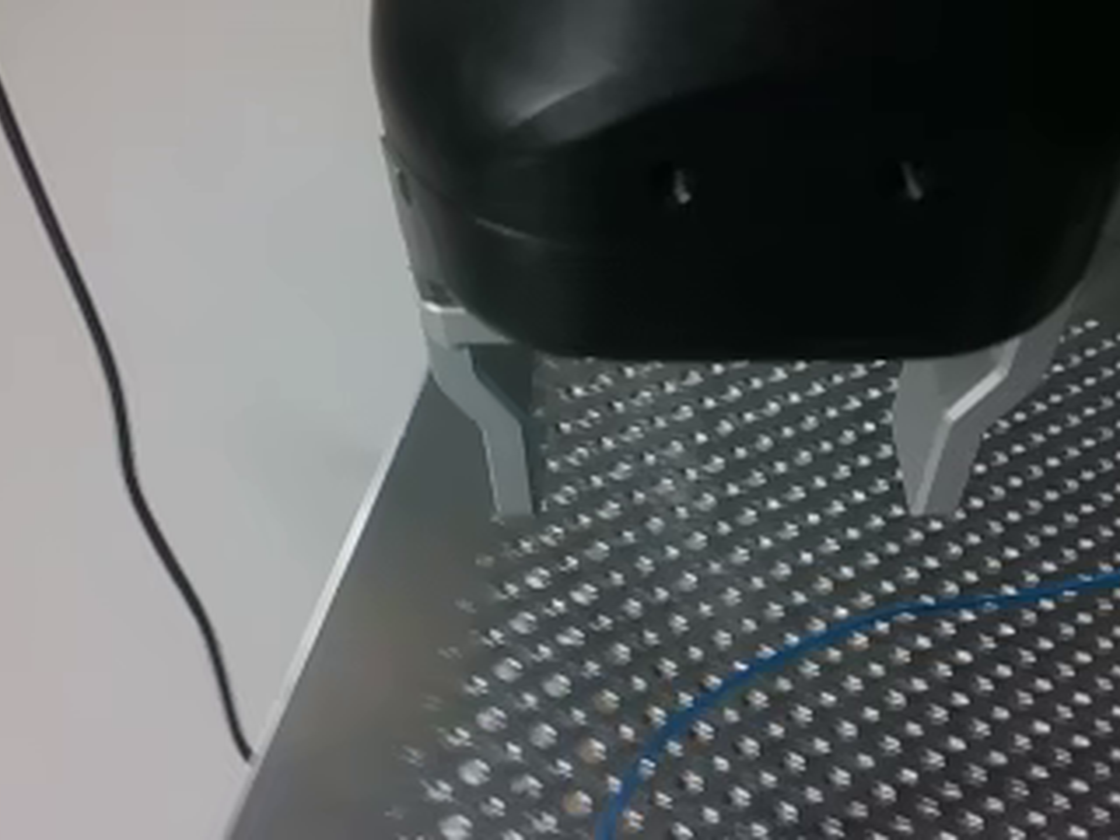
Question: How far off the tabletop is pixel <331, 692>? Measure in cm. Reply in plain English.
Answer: Measured up from the tabletop, pixel <331, 692> is at 0.0 centimetres.

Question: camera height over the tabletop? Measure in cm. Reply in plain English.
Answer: The camera is 40.0 centimetres above the tabletop.

